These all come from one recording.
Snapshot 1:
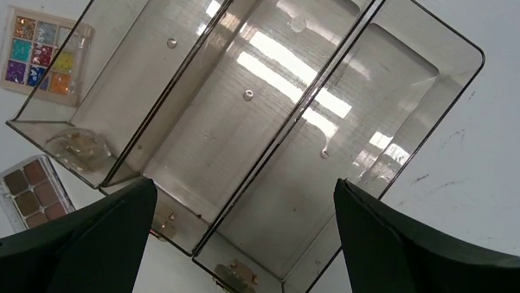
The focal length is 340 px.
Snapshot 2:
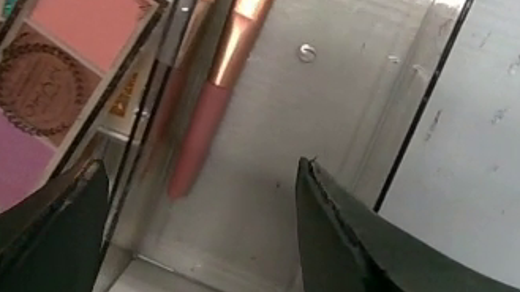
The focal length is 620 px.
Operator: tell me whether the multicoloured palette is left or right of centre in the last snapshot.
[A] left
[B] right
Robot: A
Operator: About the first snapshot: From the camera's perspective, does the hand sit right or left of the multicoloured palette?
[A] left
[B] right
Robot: B
